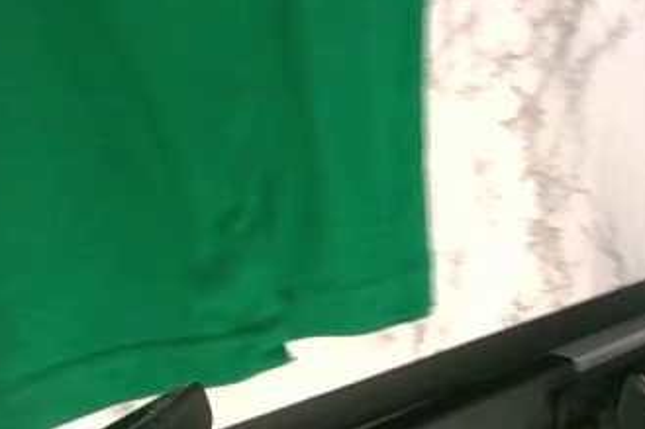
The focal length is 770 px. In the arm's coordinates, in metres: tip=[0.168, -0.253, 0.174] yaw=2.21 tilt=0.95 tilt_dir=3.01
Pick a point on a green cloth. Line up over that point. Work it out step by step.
Green cloth: pixel (165, 26)
Spot straight below the gripper: (95, 283)
Error right in the picture: about 0.031 m
Error up in the picture: about 0.083 m
Picture right, in the arm's axes = (cos(yaw), sin(yaw)) = (cos(2.21), sin(2.21)) = (-0.597, 0.803)
Picture up, in the arm's axes = (-sin(yaw), cos(yaw)) = (-0.803, -0.597)
Move = error right * picture right + error up * picture up = 0.031 * (-0.597, 0.803) + 0.083 * (-0.803, -0.597) = (-0.085, -0.025) m
Target = tip + move = (0.168, -0.253) + (-0.085, -0.025) = (0.083, -0.278) m
Distance to move = sqrt((-0.085)^2 + (-0.025)^2) = 0.089 m
Lined up before moving (within 0.02 m)? 0.089 >= 0.02, so no
